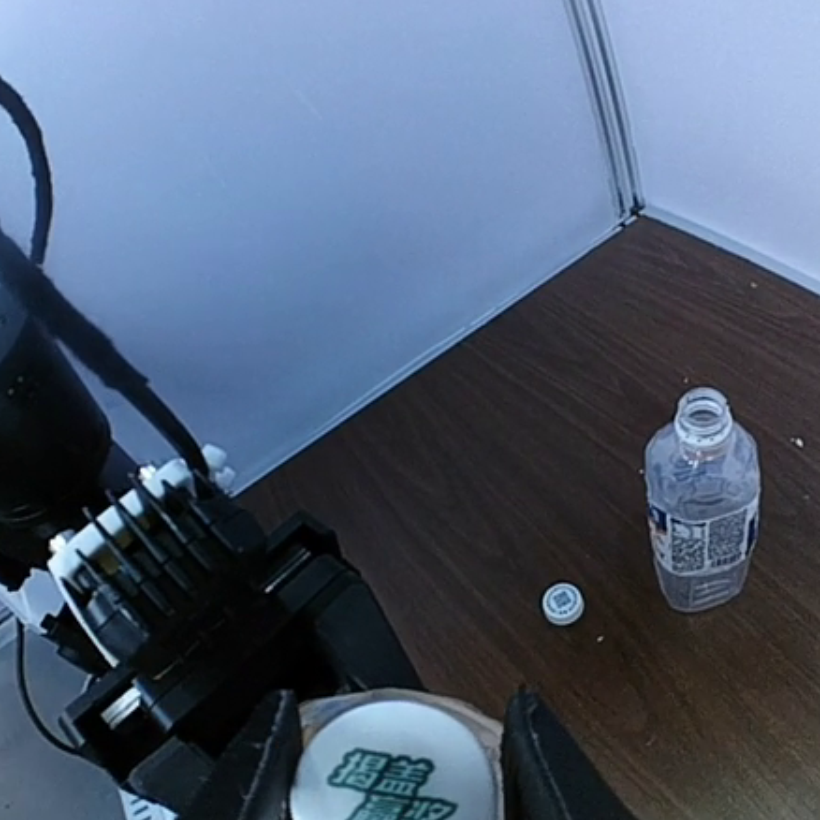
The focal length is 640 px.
After turning this image 90 degrees to the right, is the bottle at [702, 459] in the bottom or top half? Answer: Bottom
If I'm facing the camera, should I look to my left or right of the white cap at [390, 768] to find the bottle at [702, 459]? Answer: Left
